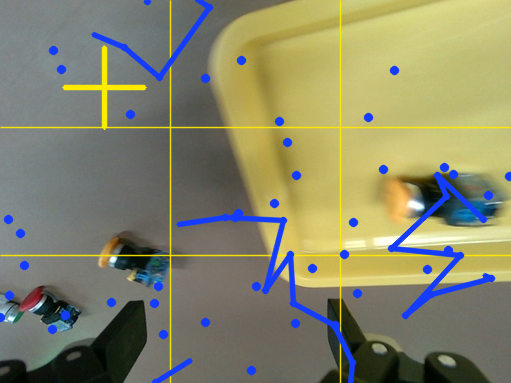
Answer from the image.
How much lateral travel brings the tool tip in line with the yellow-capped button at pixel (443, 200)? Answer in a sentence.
Measured left/right from the fingertips, the yellow-capped button at pixel (443, 200) sits 157 mm to the right.

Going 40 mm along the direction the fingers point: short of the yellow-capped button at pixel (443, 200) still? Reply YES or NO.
YES

